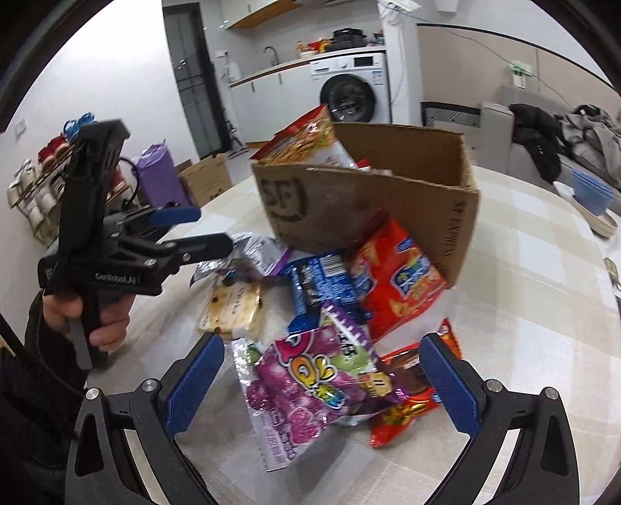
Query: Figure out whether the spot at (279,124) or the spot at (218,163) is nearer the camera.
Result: spot at (218,163)
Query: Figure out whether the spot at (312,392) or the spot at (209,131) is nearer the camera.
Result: spot at (312,392)
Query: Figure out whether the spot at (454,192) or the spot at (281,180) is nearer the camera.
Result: spot at (454,192)
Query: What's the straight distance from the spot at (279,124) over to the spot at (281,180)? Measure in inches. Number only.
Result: 99.2
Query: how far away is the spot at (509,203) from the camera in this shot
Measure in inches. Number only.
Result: 11.2
